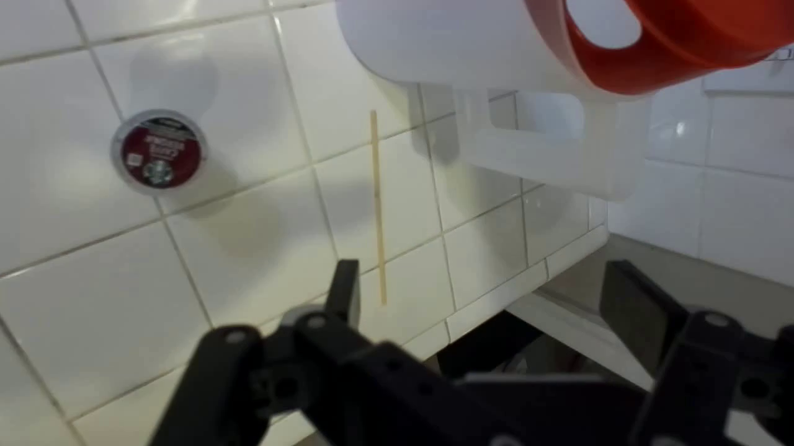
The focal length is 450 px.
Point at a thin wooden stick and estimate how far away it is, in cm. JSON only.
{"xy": [373, 113], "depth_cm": 37.2}
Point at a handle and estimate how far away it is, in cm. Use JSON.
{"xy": [588, 163], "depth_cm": 28.4}
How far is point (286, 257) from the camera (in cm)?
36.4
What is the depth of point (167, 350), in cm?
33.2
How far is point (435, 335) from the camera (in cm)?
47.9
